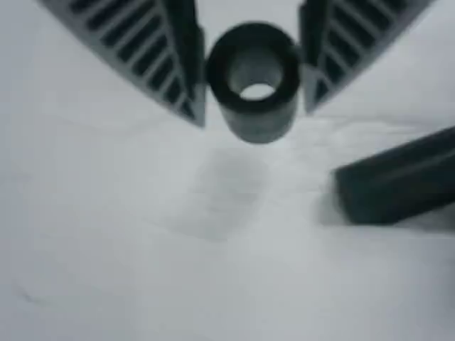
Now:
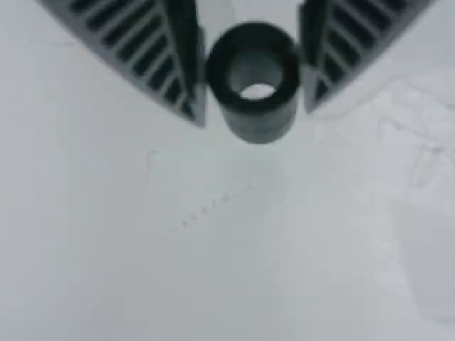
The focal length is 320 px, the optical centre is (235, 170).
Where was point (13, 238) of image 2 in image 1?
[97, 166]
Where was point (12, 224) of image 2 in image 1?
[100, 152]
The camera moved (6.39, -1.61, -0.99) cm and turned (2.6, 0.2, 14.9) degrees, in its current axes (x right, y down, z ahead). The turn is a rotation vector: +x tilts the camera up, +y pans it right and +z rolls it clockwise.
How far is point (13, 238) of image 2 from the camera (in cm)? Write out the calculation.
Match in image 1: (97, 166)
Lens distortion: small
Corrected for the turn = (97, 166) rotated by (-2.6, -0.2, -14.9) degrees = (101, 216)
Parallax in x = 101 - 13 = 88 px
Pixels from centre = 101 - 235 = -134 px
Depth = (focal length × move right - pixels from centre × move ahead) / parallax = (320 × 6.39 - (-134) × (-0.99)) / 88 = (2044.8 - 132.66) / 88 = 1912.14 / 88 = 21.7 cm
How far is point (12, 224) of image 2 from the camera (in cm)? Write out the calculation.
Match in image 1: (100, 152)
Lens distortion: small
Corrected for the turn = (100, 152) rotated by (-2.6, -0.2, -14.9) degrees = (100, 202)
Parallax in x = 100 - 12 = 88 px
Pixels from centre = 100 - 235 = -135 px
Depth = (focal length × move right - pixels from centre × move ahead) / parallax = (320 × 6.39 - (-135) × (-0.99)) / 88 = (2044.8 - 133.65) / 88 = 1911.15 / 88 = 21.7 cm
